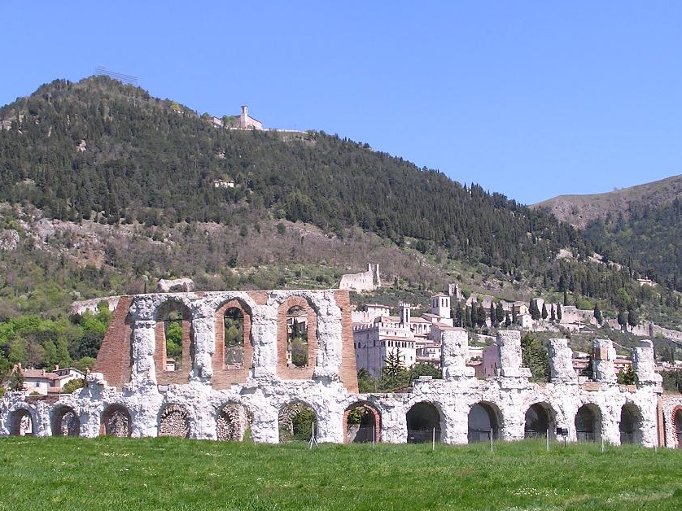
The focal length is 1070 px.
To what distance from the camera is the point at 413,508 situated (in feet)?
73.5

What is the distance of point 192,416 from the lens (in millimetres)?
44836

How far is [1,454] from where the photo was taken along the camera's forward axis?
32.3m

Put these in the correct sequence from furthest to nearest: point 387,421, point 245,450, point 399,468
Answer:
point 387,421 > point 245,450 > point 399,468

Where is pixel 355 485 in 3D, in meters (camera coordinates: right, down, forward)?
(0.35, 5.64, 26.11)

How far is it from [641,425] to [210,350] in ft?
64.5

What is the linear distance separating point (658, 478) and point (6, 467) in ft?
55.8

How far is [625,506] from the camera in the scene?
20.5 metres

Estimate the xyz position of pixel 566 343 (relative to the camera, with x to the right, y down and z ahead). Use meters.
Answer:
(9.98, 3.91, 47.06)

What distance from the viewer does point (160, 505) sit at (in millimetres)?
21545

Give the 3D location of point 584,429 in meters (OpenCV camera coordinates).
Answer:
(11.47, 8.18, 50.05)

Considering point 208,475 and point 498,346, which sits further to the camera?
point 498,346

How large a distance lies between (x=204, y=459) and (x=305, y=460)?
3023 millimetres

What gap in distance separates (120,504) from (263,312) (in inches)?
939

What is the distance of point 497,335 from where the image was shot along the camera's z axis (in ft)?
152

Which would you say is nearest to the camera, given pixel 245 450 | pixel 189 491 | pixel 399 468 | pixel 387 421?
pixel 189 491

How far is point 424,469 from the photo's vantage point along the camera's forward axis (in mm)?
29488

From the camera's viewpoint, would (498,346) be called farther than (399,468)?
Yes

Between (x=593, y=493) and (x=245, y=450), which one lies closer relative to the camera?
(x=593, y=493)

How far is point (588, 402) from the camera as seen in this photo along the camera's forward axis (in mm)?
46662

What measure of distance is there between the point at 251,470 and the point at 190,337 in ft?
65.5

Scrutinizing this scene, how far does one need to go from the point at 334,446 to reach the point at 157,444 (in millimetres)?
6236

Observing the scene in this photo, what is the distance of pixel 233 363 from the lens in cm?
5360
